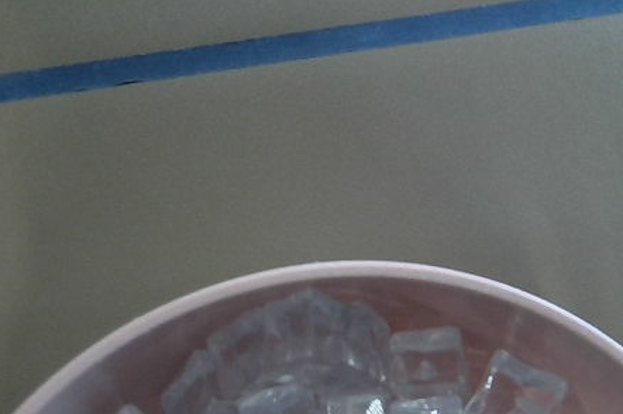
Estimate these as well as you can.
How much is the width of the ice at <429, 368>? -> 23 mm.
